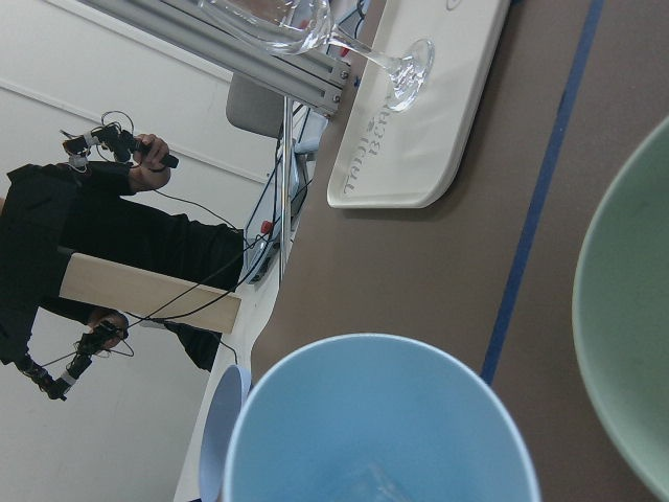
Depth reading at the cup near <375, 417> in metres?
roughly 0.187 m
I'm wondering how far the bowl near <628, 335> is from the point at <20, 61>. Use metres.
roughly 2.605 m
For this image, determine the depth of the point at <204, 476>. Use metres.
roughly 0.740 m
